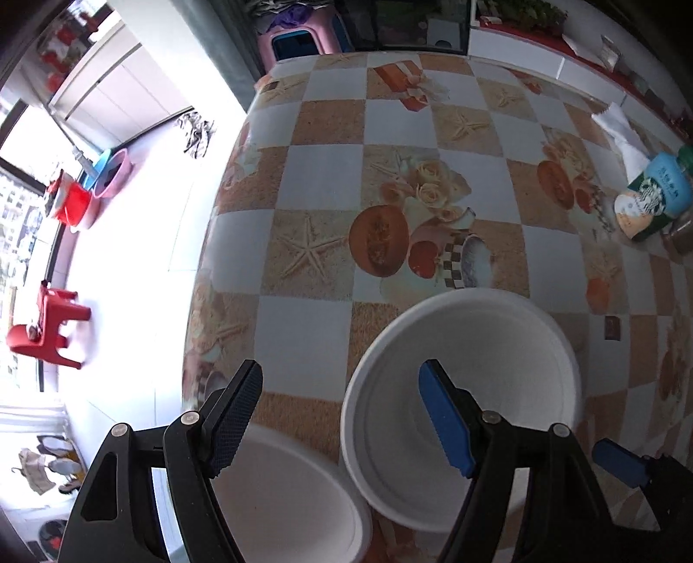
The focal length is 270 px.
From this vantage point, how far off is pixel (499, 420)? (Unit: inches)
2.6 in.

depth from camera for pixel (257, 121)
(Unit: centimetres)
24.1 cm.

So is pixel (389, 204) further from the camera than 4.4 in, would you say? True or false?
True.

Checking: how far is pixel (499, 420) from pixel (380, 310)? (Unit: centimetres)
11.9 cm.

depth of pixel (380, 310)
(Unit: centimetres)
18.0 cm.

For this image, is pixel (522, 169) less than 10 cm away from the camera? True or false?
False.

